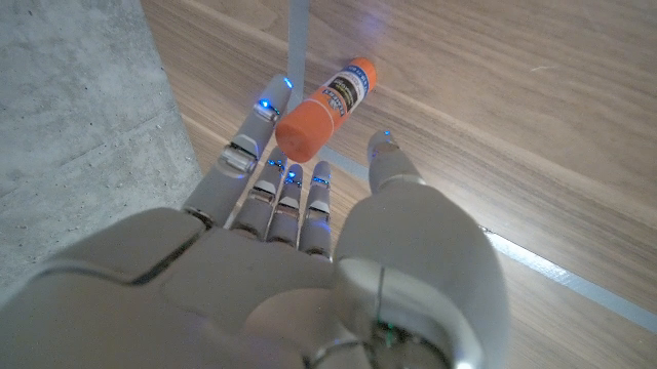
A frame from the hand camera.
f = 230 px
The distance between the lens and the surface at (493, 207) is 20.4cm.
The distance between the lens and the surface at (395, 39) is 16.4cm.
The distance between the lens and the surface at (216, 92) is 30.3cm.
The distance between the lens and the surface at (589, 226) is 17.5cm.
The distance between the lens and the surface at (401, 137) is 20.8cm.
The distance between the lens and the surface at (179, 18) is 25.7cm.
